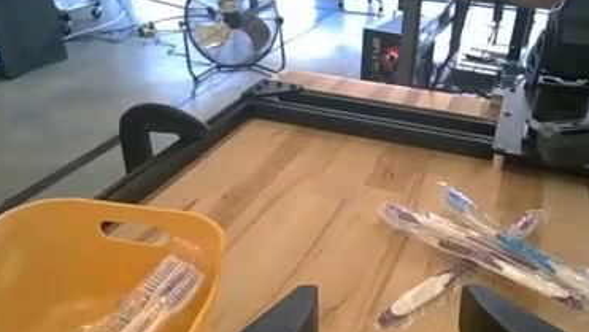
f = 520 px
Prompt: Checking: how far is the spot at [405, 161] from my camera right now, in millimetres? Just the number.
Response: 563

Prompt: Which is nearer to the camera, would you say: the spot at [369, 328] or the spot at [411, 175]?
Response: spot at [369, 328]

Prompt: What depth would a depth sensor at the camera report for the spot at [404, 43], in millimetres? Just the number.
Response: 1885

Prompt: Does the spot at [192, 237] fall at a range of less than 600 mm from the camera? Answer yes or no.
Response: Yes.

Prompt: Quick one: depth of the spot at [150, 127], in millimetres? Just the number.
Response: 586

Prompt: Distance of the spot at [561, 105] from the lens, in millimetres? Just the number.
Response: 512

